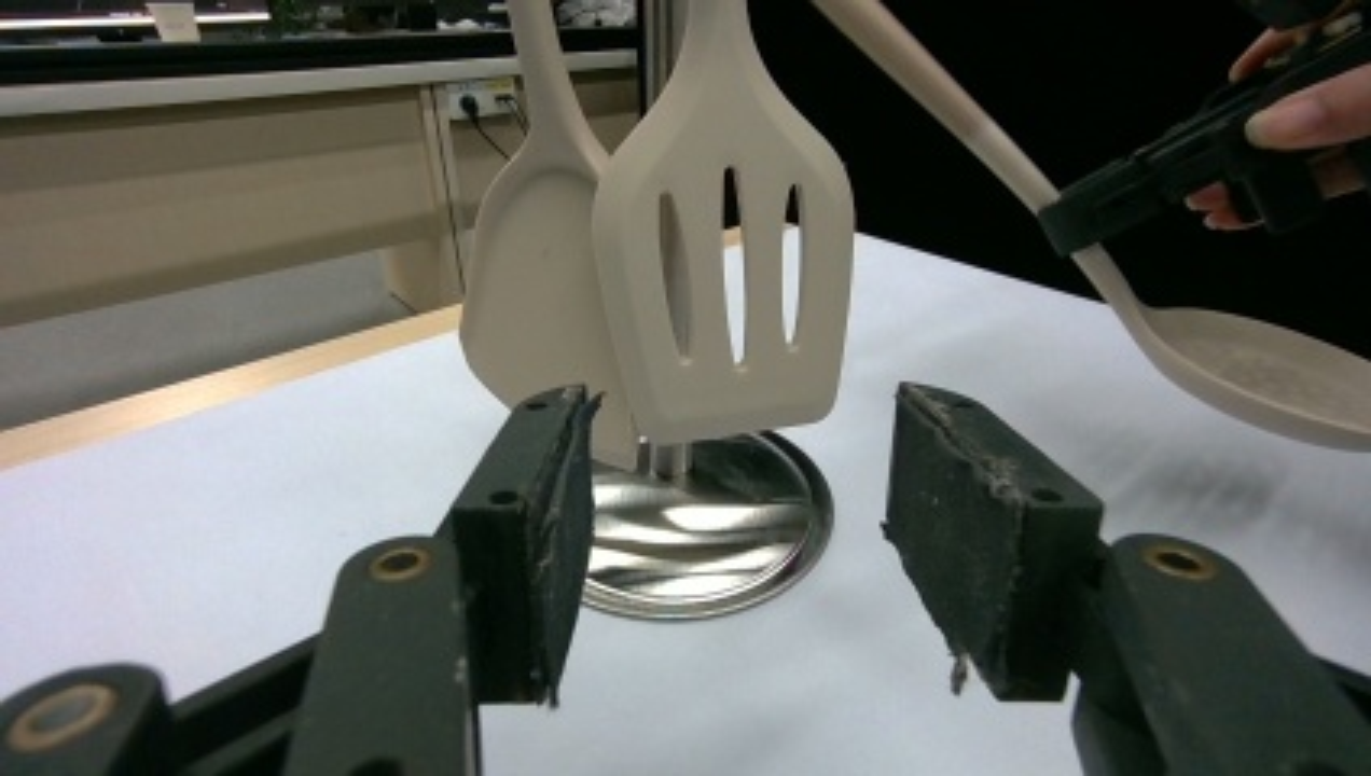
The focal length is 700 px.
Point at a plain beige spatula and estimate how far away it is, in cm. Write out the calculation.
Position in the image: (722, 127)
Edge pixels: (596, 223), (852, 223)
Span in pixels = 852 - 596 = 256 px
Actual span ≈ 7.0 cm
Depth = focal length × actual span / span in pixels = 700 × 7.0 / 256 = 19.1 cm
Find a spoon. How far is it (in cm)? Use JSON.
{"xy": [1259, 370], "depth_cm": 29.8}
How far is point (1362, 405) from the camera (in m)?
0.278
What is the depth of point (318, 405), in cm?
39.1
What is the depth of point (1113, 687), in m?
0.066
